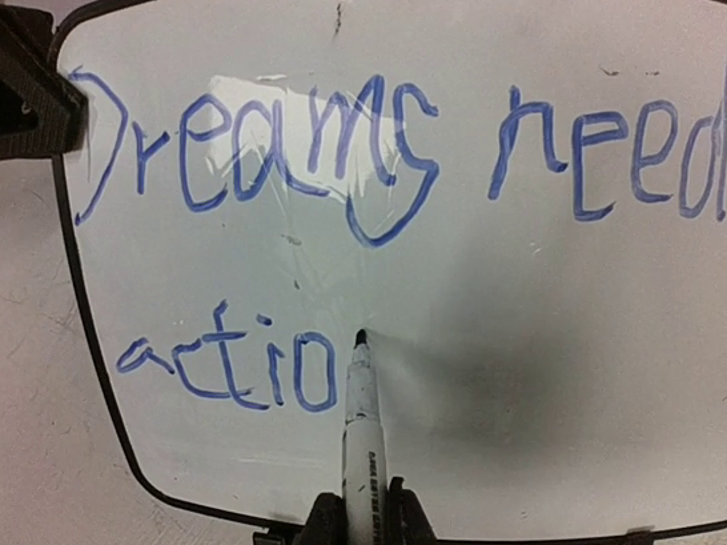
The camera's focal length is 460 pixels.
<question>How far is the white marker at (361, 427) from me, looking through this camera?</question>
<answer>10.5 centimeters</answer>
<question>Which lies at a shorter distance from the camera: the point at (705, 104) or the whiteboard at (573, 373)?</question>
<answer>The point at (705, 104)</answer>
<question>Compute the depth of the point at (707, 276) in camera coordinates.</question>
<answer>11.3 centimeters</answer>
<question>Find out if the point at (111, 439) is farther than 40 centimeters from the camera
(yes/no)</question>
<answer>No</answer>
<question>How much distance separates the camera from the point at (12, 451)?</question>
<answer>21.9 centimeters</answer>
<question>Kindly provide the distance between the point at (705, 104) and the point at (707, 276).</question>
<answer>5.1 centimeters</answer>
